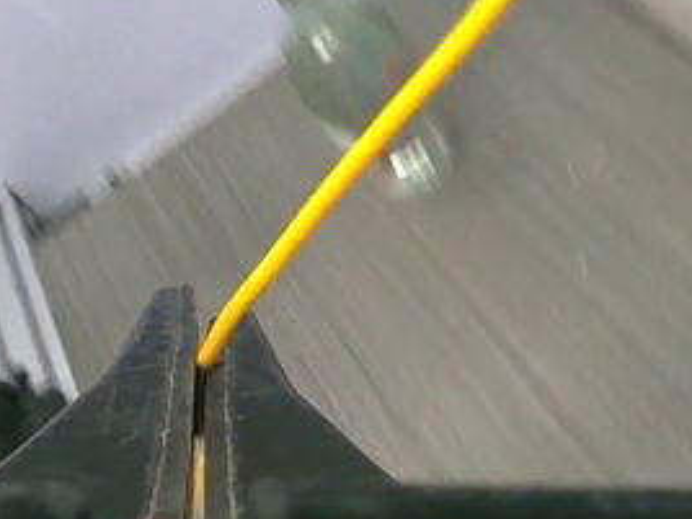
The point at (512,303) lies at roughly 54.3 cm from the camera.
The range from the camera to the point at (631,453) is 47.8 cm.
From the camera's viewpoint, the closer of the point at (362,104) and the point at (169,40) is the point at (362,104).
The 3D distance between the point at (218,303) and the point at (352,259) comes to 9.1 cm.
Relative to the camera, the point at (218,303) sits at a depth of 62.7 cm.
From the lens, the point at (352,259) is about 60.3 cm away.
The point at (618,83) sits 58.9 cm from the camera.
